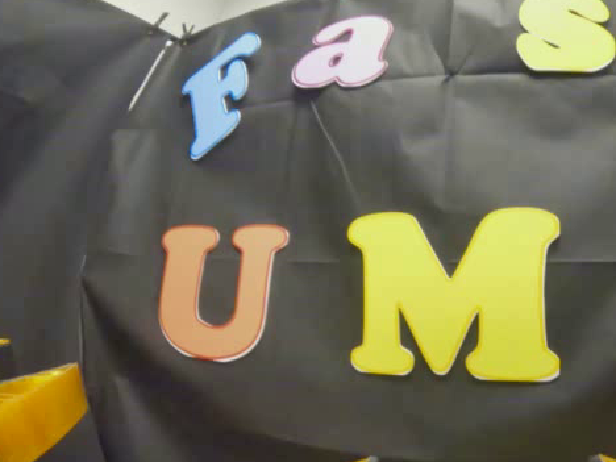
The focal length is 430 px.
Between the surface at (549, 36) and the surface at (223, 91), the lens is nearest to the surface at (549, 36).
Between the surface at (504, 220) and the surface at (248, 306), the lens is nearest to the surface at (504, 220).
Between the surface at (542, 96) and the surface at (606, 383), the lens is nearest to the surface at (606, 383).
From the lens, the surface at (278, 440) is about 685 millimetres away.
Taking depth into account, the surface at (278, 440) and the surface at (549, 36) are 942 millimetres apart.
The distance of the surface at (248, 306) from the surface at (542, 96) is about 640 millimetres.
